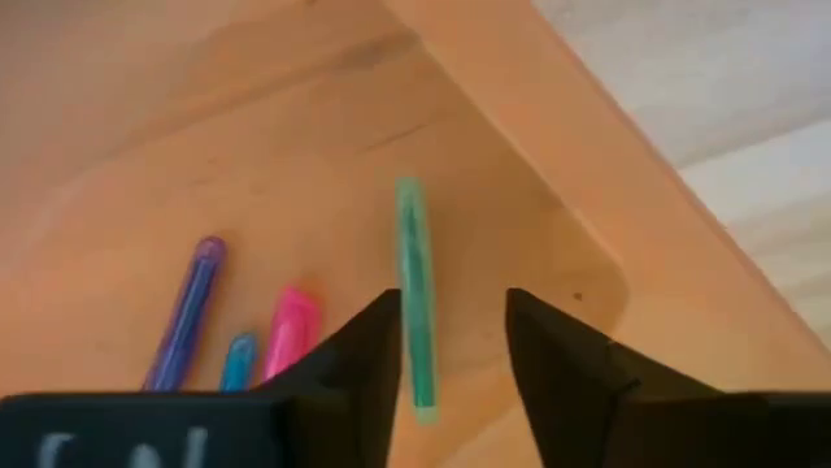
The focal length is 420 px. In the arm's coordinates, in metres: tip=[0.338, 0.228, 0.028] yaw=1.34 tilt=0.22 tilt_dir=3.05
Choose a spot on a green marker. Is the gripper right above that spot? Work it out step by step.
Green marker: pixel (414, 293)
Going straight down, the gripper lands at: (451, 278)
Gap right in the picture ~ -0.013 m
Gap up in the picture ~ -0.004 m
Picture right, in the arm's axes = (cos(yaw), sin(yaw)) = (cos(1.34), sin(1.34)) = (0.229, 0.973)
Picture up, in the arm's axes = (-sin(yaw), cos(yaw)) = (-0.973, 0.229)
Move = gap right * picture right + gap up * picture up = -0.013 * (0.229, 0.973) + (-0.004) * (-0.973, 0.229) = (0.001, -0.014) m
Goal = tip + move = (0.338, 0.228) + (0.001, -0.014) = (0.339, 0.214) m
Length of the move = sqrt(0.001**2 + (-0.014)**2) = 0.014 m
Lined up (within 0.02 m)? 0.014 < 0.02, so yes
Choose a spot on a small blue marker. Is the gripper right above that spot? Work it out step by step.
Small blue marker: pixel (239, 360)
Going straight down, the gripper lands at: (451, 278)
Gap right in the picture ~ -0.077 m
Gap up in the picture ~ -0.030 m
Picture right, in the arm's axes = (cos(yaw), sin(yaw)) = (cos(1.34), sin(1.34)) = (0.229, 0.973)
Picture up, in the arm's axes = (-sin(yaw), cos(yaw)) = (-0.973, 0.229)
Move = gap right * picture right + gap up * picture up = -0.077 * (0.229, 0.973) + (-0.030) * (-0.973, 0.229) = (0.012, -0.082) m
Goal = tip + move = (0.338, 0.228) + (0.012, -0.082) = (0.350, 0.146) m
Length of the move = sqrt(0.012**2 + (-0.082)**2) = 0.083 m
Lined up (within 0.02 m)? 0.083 >= 0.02, so no
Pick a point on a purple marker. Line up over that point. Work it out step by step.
Purple marker: pixel (191, 310)
Going straight down, the gripper lands at: (451, 278)
Gap right in the picture ~ -0.091 m
Gap up in the picture ~ -0.010 m
Picture right, in the arm's axes = (cos(yaw), sin(yaw)) = (cos(1.34), sin(1.34)) = (0.229, 0.973)
Picture up, in the arm's axes = (-sin(yaw), cos(yaw)) = (-0.973, 0.229)
Move = gap right * picture right + gap up * picture up = -0.091 * (0.229, 0.973) + (-0.010) * (-0.973, 0.229) = (-0.011, -0.091) m
Goal = tip + move = (0.338, 0.228) + (-0.011, -0.091) = (0.327, 0.137) m
Length of the move = sqrt((-0.011)**2 + (-0.091)**2) = 0.092 m
Lined up before moving (within 0.02 m)? 0.092 >= 0.02, so no
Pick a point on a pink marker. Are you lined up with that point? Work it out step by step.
Pink marker: pixel (291, 330)
Going straight down, the gripper lands at: (451, 278)
Gap right in the picture ~ -0.055 m
Gap up in the picture ~ -0.016 m
Picture right, in the arm's axes = (cos(yaw), sin(yaw)) = (cos(1.34), sin(1.34)) = (0.229, 0.973)
Picture up, in the arm's axes = (-sin(yaw), cos(yaw)) = (-0.973, 0.229)
Move = gap right * picture right + gap up * picture up = -0.055 * (0.229, 0.973) + (-0.016) * (-0.973, 0.229) = (0.003, -0.057) m
Goal = tip + move = (0.338, 0.228) + (0.003, -0.057) = (0.341, 0.171) m
Length of the move = sqrt(0.003**2 + (-0.057)**2) = 0.057 m
Lined up (within 0.02 m)? 0.057 >= 0.02, so no
